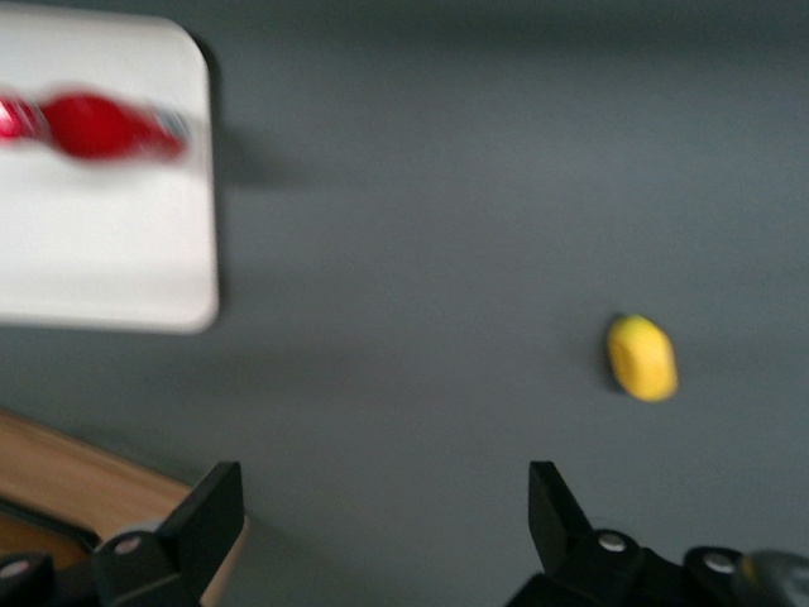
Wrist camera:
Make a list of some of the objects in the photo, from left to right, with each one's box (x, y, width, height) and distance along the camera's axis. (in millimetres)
1. white tray: [0, 3, 217, 330], 450 mm
2. red plastic bottle: [0, 92, 188, 69], 302 mm
3. yellow oval object: [607, 315, 71, 87], 449 mm

